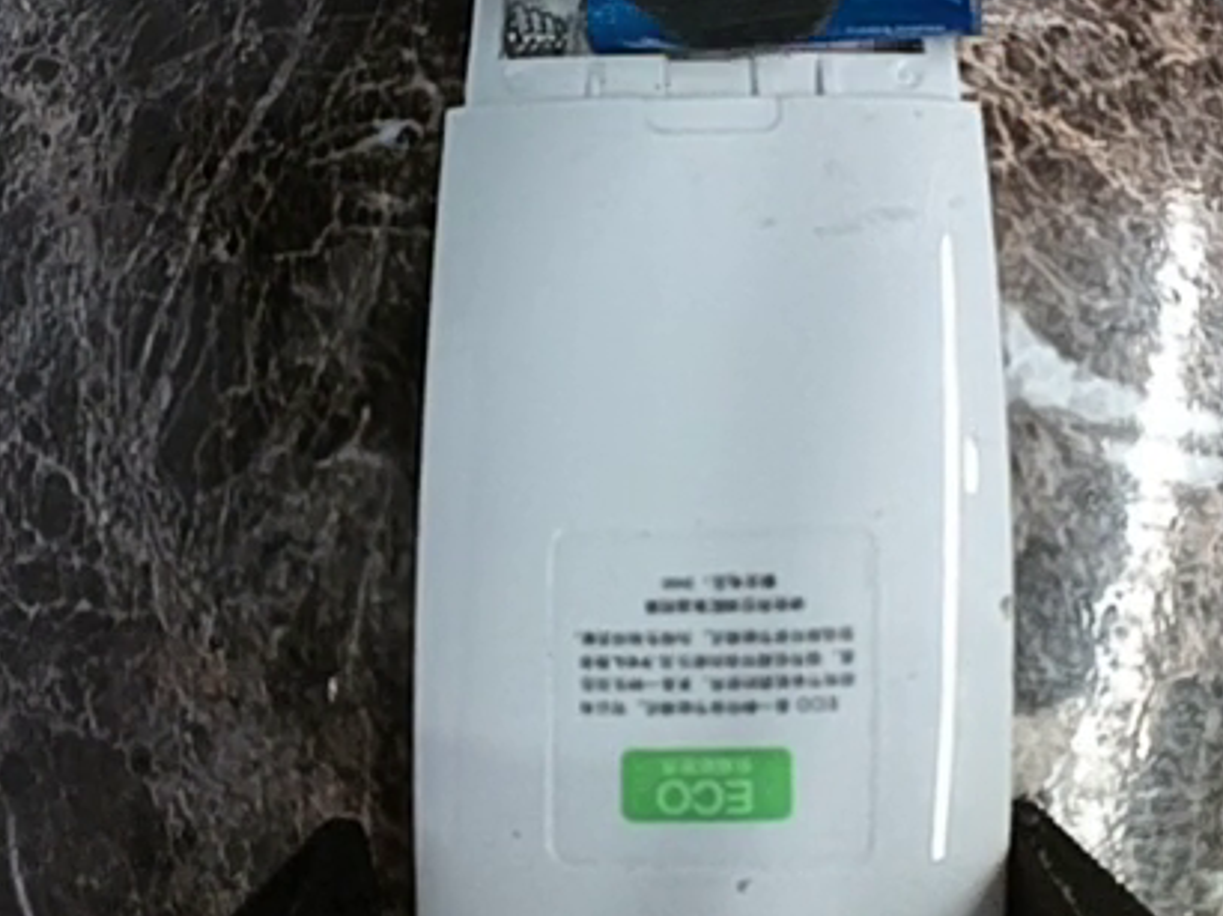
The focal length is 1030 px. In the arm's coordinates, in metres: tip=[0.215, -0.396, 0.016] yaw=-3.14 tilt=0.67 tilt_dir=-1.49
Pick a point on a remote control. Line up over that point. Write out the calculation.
Remote control: pixel (711, 559)
Going straight down, the gripper lands at: (682, 868)
Gap right in the picture: about 0.004 m
Gap up in the picture: about 0.031 m
Picture right, in the arm's axes = (cos(yaw), sin(yaw)) = (cos(-3.14), sin(-3.14)) = (-1.000, -0.002)
Picture up, in the arm's axes = (-sin(yaw), cos(yaw)) = (0.002, -1.000)
Move = gap right * picture right + gap up * picture up = 0.004 * (-1.000, -0.002) + 0.031 * (0.002, -1.000) = (-0.004, -0.031) m
Target = tip + move = (0.215, -0.396) + (-0.004, -0.031) = (0.211, -0.427) m
Distance to move = sqrt((-0.004)^2 + (-0.031)^2) = 0.031 m
Lined up before the move (within 0.02 m)? 0.031 >= 0.02, so no
